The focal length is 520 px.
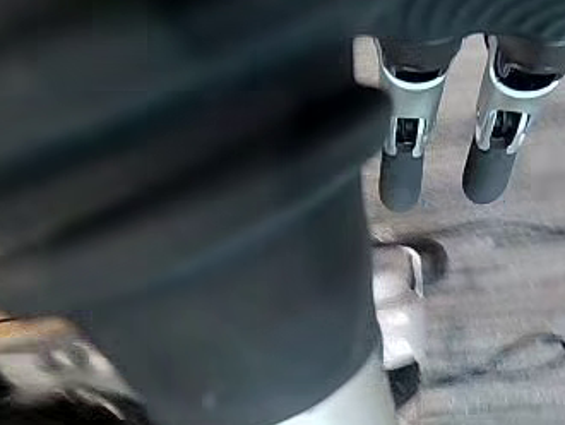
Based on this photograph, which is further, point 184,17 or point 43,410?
point 43,410

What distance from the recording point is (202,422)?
9.3 cm

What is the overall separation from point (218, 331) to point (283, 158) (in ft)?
0.099

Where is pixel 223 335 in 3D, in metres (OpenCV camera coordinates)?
(-0.010, 0.020, 0.084)

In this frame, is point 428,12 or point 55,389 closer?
point 428,12

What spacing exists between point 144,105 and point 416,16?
1.63 inches

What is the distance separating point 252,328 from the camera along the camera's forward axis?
8.5 centimetres

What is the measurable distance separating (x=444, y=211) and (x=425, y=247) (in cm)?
5.1

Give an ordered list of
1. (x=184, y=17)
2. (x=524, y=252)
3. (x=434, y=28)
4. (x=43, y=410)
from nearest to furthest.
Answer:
(x=184, y=17) < (x=434, y=28) < (x=43, y=410) < (x=524, y=252)

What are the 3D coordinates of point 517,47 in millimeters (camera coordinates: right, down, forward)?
(49, -34, 108)

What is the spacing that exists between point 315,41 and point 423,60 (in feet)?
0.228

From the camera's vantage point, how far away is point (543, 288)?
61.1 centimetres

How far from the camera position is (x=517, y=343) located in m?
0.615

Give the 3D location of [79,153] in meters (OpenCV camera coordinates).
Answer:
(-0.024, -0.007, 0.069)

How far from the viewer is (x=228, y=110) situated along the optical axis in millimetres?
73

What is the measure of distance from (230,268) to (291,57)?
3.0cm

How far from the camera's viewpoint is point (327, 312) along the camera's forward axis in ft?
0.290

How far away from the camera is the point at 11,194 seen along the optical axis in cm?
7.2

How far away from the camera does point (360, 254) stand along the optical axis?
0.090m

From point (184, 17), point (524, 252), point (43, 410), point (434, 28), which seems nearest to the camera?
point (184, 17)

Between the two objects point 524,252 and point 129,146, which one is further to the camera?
point 524,252

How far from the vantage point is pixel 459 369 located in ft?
2.072

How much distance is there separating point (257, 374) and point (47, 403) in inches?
5.86
